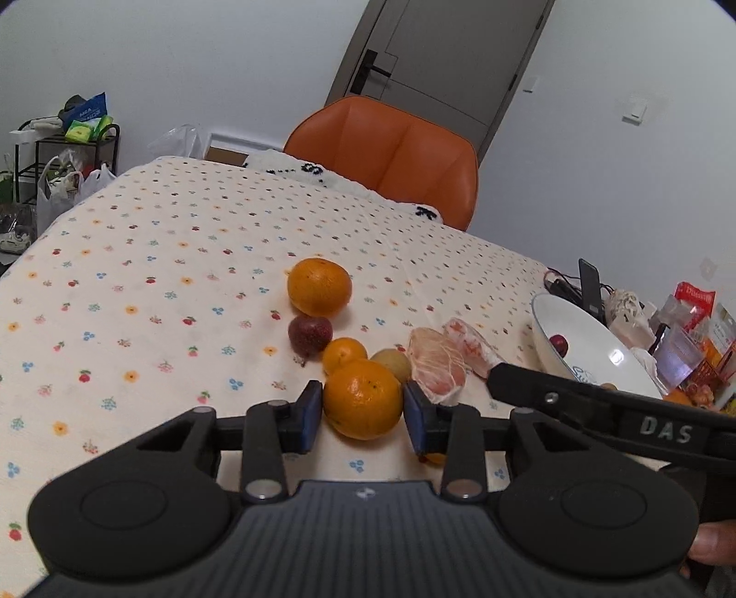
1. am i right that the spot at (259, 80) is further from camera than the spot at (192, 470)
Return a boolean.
true
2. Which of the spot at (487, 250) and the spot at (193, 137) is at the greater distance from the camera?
the spot at (193, 137)
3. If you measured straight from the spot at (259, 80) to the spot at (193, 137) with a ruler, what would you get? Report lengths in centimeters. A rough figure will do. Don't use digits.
forty-one centimetres
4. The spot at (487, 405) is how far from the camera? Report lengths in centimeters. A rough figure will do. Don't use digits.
twenty-two centimetres
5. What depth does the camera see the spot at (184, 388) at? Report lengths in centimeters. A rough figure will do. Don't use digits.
fifteen centimetres
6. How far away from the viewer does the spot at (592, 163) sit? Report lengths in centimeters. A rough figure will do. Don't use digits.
one hundred one centimetres
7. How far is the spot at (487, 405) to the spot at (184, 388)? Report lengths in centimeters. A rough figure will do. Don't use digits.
nineteen centimetres
